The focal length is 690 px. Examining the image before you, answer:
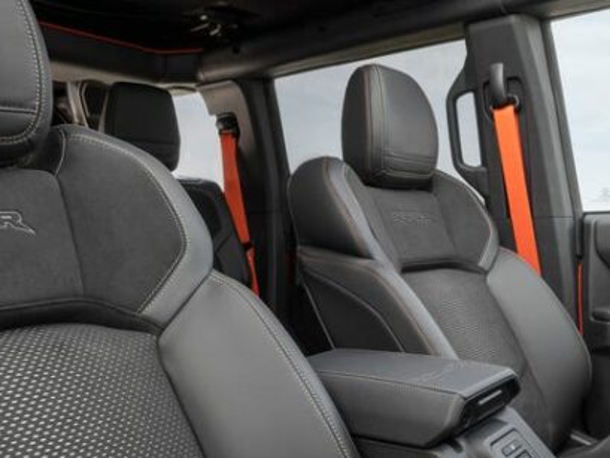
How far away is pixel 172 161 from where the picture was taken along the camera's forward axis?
2.95 m

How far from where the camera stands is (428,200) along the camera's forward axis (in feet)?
6.72

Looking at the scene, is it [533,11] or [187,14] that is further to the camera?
[187,14]

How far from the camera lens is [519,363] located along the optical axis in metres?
1.86

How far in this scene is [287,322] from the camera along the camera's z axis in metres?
3.22

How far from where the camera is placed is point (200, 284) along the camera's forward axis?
1.05 metres

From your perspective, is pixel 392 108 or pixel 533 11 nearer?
pixel 392 108

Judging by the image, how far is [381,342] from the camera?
1.62 m

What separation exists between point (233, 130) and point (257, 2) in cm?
76

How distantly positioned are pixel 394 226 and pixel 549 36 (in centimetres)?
135

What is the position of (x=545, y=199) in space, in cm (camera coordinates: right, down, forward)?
(93, -12, 257)

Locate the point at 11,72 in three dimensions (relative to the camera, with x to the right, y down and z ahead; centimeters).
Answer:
(-35, -18, 97)

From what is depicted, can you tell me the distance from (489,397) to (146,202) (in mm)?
650

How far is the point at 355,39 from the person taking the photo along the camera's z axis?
3.20 m

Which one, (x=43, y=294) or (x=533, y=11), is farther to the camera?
(x=533, y=11)

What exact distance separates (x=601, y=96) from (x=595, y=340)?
0.99m

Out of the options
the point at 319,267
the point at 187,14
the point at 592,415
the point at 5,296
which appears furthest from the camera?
the point at 187,14

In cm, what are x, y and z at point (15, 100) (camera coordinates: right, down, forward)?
(-34, -15, 97)

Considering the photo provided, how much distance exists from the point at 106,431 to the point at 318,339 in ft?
6.68

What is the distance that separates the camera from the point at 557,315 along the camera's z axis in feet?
6.78

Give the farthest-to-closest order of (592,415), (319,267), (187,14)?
(187,14), (592,415), (319,267)

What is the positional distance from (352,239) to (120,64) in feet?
8.49

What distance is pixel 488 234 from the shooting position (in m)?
2.10
